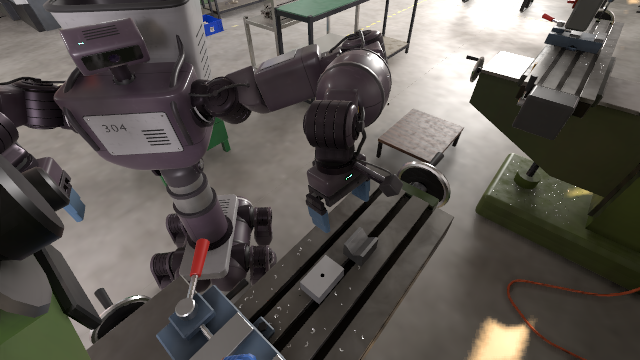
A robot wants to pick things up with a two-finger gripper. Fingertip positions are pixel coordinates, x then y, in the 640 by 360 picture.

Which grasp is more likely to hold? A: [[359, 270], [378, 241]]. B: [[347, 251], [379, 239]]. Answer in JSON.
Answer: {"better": "A", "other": "finger_hits_object"}

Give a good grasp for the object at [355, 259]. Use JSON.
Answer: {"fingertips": [[343, 242], [378, 254]]}

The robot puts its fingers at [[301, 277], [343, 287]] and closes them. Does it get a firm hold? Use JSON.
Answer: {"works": true}

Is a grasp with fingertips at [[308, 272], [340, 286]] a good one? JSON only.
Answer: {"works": true}

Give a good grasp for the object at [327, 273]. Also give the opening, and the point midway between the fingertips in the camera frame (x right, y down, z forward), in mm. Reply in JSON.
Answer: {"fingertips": [[312, 265], [332, 297]], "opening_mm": 82, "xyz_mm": [5, 210, 611]}

